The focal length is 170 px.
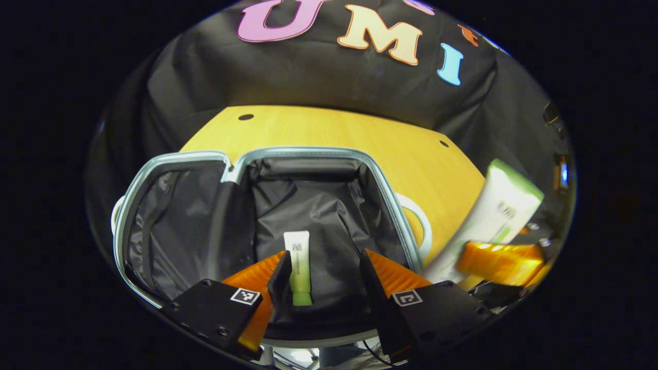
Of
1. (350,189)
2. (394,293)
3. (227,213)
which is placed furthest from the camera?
(350,189)

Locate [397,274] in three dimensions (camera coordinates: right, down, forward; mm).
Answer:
(46, 66, 91)

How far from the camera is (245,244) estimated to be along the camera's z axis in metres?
0.177

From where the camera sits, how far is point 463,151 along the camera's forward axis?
0.639 metres

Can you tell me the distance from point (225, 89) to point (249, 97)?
0.378ft

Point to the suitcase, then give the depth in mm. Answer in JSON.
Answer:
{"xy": [387, 191], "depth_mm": 232}

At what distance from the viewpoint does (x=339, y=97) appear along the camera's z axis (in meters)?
0.548

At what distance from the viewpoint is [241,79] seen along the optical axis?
0.412 metres

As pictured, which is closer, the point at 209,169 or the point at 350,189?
the point at 209,169

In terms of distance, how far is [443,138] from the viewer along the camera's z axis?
2.265 feet

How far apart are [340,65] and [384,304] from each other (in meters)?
0.670

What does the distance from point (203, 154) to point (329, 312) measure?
342 mm

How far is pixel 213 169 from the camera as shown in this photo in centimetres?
22.6

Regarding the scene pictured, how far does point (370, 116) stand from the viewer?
0.632m

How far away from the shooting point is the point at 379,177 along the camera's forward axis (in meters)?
0.253

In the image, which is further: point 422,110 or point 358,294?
point 422,110

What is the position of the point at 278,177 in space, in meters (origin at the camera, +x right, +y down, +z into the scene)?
(-0.090, -0.024, 0.283)

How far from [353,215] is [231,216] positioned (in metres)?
0.186

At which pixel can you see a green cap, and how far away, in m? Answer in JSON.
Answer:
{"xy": [302, 299], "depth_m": 0.164}
